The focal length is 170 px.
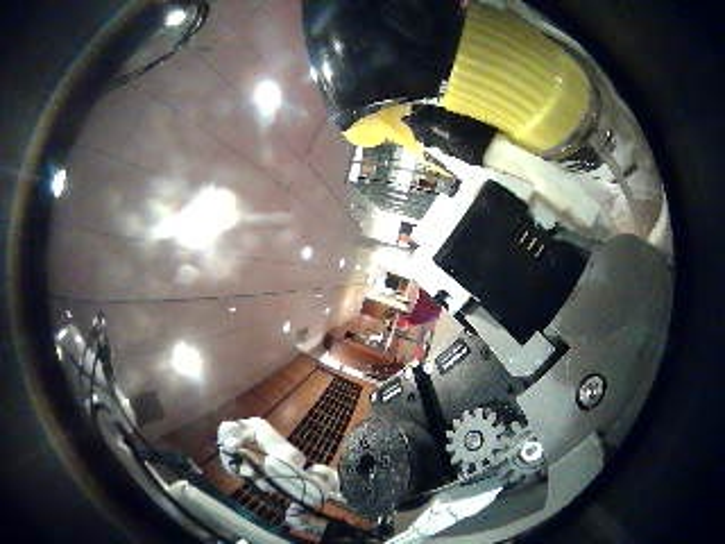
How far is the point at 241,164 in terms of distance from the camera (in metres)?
1.696

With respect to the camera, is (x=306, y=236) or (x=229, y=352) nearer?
(x=229, y=352)

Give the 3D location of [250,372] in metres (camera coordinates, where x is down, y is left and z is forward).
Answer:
(2.035, 2.147, 2.676)

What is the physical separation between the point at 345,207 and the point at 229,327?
3.773 metres

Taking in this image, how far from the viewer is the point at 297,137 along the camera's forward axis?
92.01 inches

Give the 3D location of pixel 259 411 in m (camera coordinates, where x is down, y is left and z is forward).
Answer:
(2.595, 1.836, 2.245)

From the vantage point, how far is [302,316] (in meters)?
4.066

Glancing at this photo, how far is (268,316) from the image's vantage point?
9.727ft

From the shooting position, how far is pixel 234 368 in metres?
2.299

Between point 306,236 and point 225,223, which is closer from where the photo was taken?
point 225,223

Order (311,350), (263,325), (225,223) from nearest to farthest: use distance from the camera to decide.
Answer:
(225,223) → (263,325) → (311,350)

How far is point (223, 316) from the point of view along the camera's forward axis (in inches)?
80.05

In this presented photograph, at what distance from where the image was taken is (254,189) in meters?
2.029

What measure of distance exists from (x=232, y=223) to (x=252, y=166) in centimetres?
80.7

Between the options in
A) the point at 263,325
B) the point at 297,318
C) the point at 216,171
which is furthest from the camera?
the point at 297,318

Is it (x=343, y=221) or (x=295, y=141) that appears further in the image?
(x=343, y=221)

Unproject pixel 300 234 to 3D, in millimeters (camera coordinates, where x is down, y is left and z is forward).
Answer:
(-661, 1179, 3241)

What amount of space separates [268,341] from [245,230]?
224.3 centimetres

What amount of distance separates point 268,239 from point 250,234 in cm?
36.2

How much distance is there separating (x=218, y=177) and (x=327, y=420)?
4.384 metres

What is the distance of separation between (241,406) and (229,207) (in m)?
3.342

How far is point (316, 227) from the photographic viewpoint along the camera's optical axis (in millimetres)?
3640

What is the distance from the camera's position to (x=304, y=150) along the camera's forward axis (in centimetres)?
259.2
